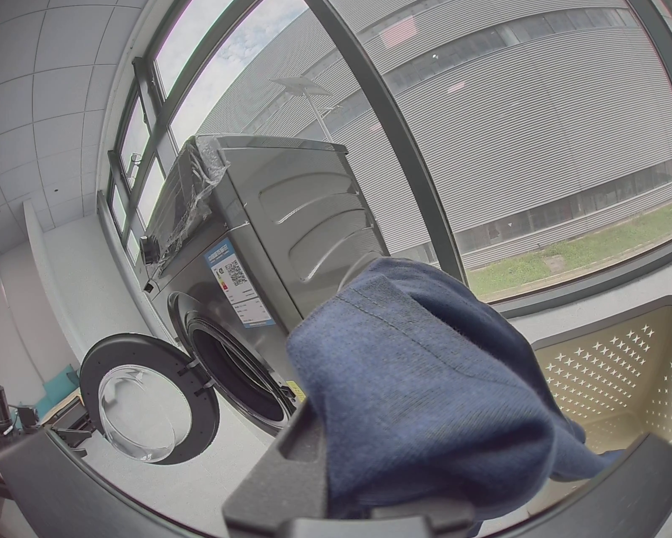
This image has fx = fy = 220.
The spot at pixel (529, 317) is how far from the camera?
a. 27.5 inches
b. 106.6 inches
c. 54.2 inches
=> a.
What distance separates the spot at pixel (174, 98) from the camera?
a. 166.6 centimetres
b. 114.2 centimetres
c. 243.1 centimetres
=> b.
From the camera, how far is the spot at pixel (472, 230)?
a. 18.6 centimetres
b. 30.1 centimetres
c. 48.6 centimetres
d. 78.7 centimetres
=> d.
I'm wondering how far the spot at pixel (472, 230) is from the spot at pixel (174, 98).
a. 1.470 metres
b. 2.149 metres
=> b.
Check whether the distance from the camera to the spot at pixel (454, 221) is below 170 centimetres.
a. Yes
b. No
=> a.
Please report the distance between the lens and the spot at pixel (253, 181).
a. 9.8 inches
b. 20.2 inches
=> a.
